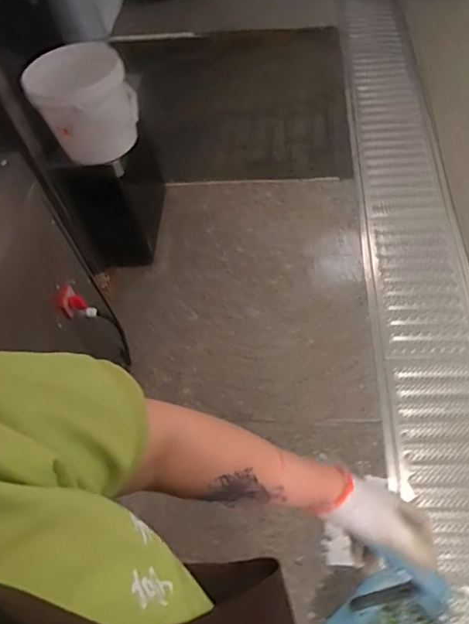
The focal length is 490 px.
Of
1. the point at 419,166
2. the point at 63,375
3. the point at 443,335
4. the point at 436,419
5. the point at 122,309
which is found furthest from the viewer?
the point at 419,166

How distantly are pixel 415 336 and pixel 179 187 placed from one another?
3.716 feet

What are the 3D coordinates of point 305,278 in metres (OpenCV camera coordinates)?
(0.261, -0.127, 1.783)

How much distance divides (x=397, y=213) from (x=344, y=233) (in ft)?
0.736

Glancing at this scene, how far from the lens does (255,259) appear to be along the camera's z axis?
1.829 meters

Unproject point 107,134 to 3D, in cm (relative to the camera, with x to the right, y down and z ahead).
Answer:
(-33.9, -48.0, 130.7)

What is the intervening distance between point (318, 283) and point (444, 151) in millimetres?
889

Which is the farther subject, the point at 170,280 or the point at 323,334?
the point at 170,280

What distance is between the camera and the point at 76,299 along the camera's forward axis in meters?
1.207

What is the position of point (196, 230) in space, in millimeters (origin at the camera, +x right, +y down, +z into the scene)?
(-157, -349, 2051)

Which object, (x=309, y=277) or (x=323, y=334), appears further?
(x=309, y=277)

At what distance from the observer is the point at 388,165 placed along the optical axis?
1.992 m

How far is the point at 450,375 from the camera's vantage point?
146.9 centimetres

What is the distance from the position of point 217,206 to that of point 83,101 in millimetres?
881

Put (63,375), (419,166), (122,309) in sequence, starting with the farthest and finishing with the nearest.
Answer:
(419,166) → (122,309) → (63,375)

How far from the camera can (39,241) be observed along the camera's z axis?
1035 mm

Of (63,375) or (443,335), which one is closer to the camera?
(63,375)

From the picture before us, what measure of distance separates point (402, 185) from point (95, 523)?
1.931m

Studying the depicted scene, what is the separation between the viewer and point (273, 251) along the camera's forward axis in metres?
1.840

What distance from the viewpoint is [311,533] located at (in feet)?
4.206

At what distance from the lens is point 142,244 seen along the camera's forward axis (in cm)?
178.9

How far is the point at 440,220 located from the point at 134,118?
117.0 centimetres

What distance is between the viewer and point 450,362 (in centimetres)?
149.2
